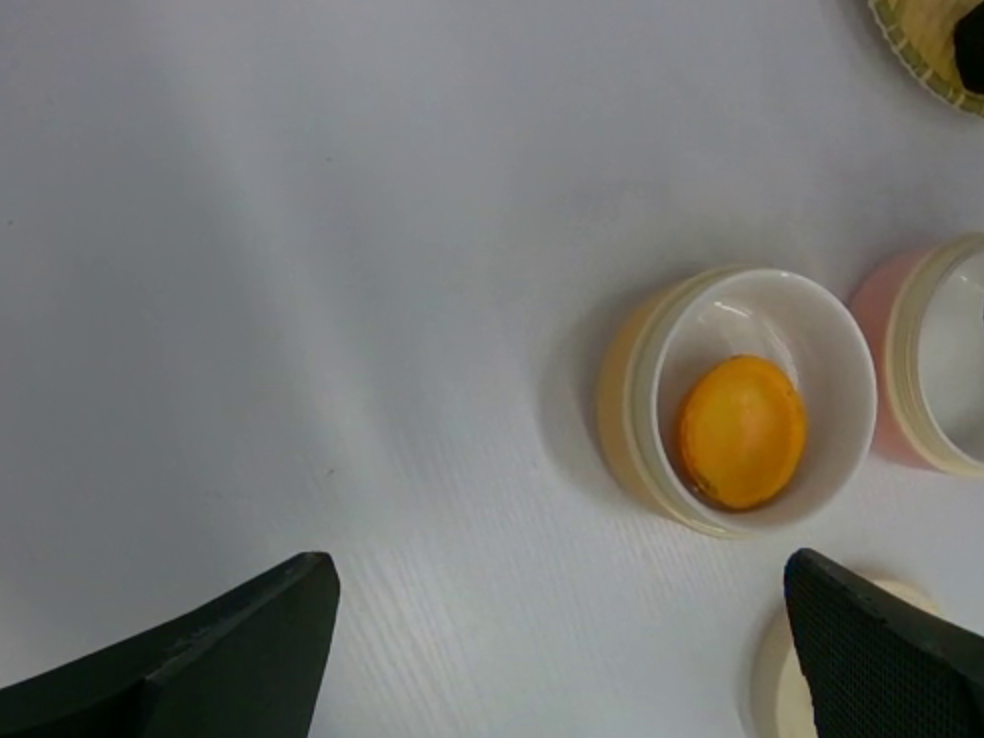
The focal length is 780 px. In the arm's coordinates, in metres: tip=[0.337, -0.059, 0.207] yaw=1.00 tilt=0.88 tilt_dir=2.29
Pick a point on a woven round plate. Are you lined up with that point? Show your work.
Woven round plate: pixel (919, 21)
Going straight down, the gripper lands at: (415, 503)
Error right in the picture ≈ 0.243 m
Error up in the picture ≈ 0.231 m
Picture right, in the arm's axes = (cos(yaw), sin(yaw)) = (cos(1.00), sin(1.00)) = (0.540, 0.841)
Picture up, in the arm's axes = (-sin(yaw), cos(yaw)) = (-0.841, 0.540)
Move = error right · picture right + error up · picture up = 0.243 · (0.540, 0.841) + 0.231 · (-0.841, 0.540) = (-0.063, 0.329) m
Goal = tip + move = (0.337, -0.059) + (-0.063, 0.329) = (0.274, 0.270) m
Length of the move = √((-0.063)² + 0.329²) = 0.335 m
Lined up (within 0.02 m)? 0.335 ≥ 0.02, so no
